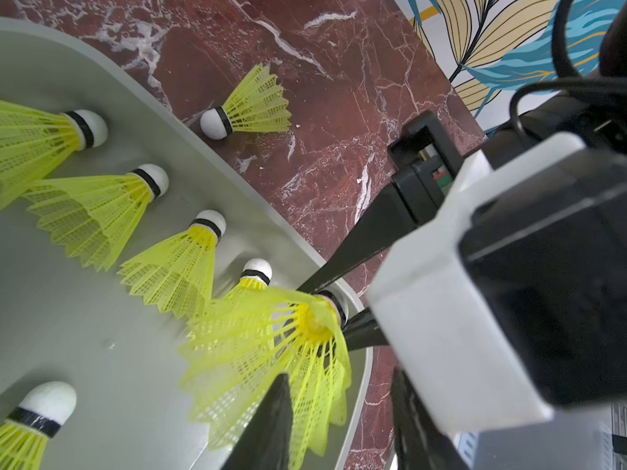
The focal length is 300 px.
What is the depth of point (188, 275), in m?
0.20
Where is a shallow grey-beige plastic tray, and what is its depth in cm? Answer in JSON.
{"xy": [63, 327], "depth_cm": 20.1}
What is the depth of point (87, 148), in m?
0.22
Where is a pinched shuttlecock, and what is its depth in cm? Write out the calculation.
Position in the image: (7, 142)
Endpoints: (0, 208), (16, 104)
Apparent span = √((16 − 0)² + (208 − 104)²) = 105 px
True span ≈ 6.3 cm
Distance = focal length × true span ÷ apparent span = 300 × 6.3 ÷ 105 = 18.0 cm
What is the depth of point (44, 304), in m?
0.20
